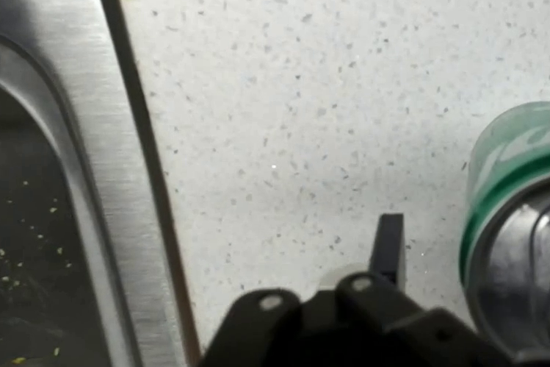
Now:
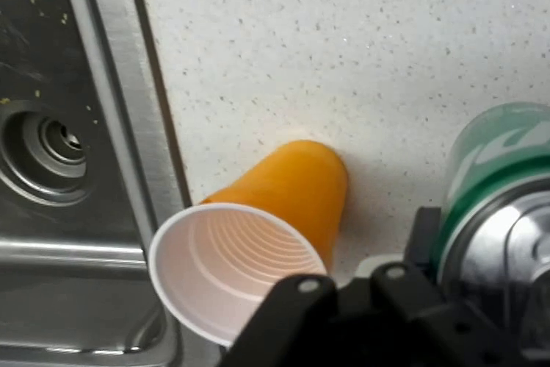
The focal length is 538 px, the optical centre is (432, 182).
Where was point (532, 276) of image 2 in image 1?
moved
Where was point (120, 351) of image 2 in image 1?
out of view
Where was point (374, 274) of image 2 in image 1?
on the gripper
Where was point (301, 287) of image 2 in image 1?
on the gripper
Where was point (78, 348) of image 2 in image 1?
out of view
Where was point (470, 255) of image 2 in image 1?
moved
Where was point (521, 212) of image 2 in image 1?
moved
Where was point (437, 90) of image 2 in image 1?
out of view
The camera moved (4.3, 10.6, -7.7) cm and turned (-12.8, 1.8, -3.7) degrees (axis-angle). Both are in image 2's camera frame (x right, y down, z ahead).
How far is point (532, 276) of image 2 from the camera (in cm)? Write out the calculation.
In image 1: it moved, so can't triangulate
Estimated depth ≈ 12.4 cm
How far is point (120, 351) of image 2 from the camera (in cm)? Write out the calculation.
In image 1: out of view, so can't triangulate
Estimated depth ≈ 48.1 cm
